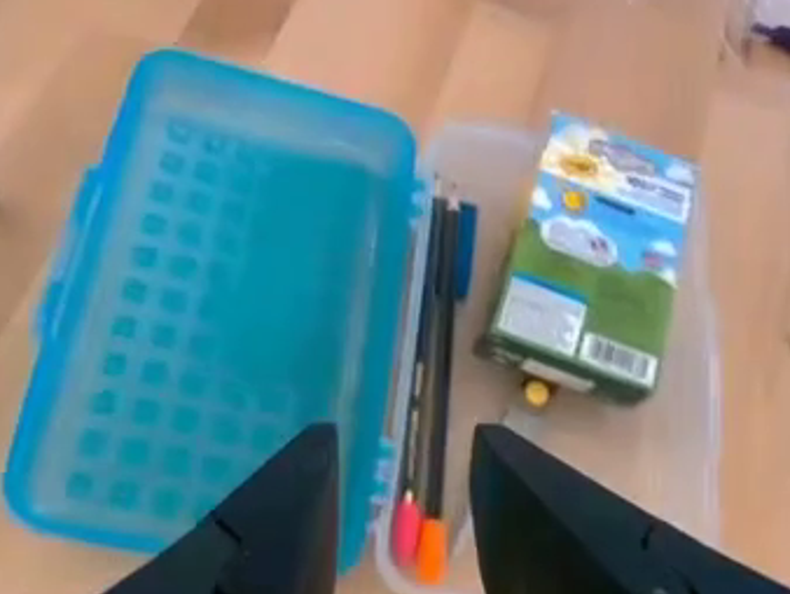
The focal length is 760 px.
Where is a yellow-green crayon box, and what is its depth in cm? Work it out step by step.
Pixel: (578, 323)
Opposite edges: (518, 235), (676, 284)
Size in the image = √((676 - 518)² + (284 - 235)²) = 165 px
Real size ≈ 7.2 cm
Depth = focal length × real size / size in the image = 760 × 7.2 / 165 = 33.2 cm
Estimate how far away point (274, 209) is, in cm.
35.8
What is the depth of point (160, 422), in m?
0.312
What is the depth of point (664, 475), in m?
0.336
